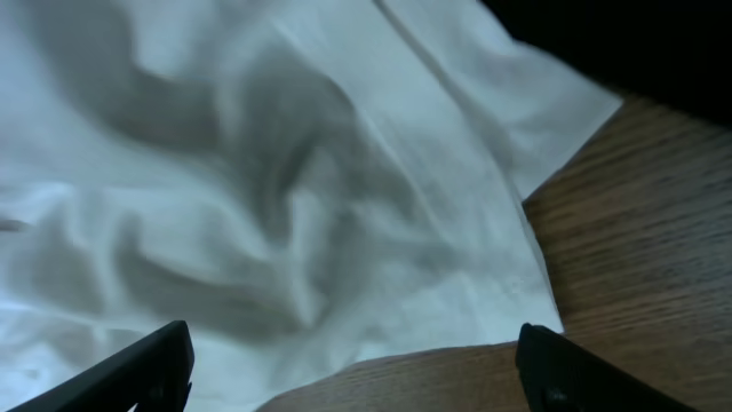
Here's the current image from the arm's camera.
Input: How far apart sideways are the gripper tips and the white cloth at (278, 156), and in what direction? I need it in cm. Reply in plain English.
Output: 3.1 cm left to line up with the white cloth.
Input: How big a vertical shift, in the tool frame, aims the gripper at the white cloth? I need it in cm. Reply in plain English.
Output: Go 3.1 cm up.
Input: Tell me how much farther the gripper must advance to line up with the white cloth. I need it in cm. Reply in plain English.
Output: About 6.0 cm, forward only.
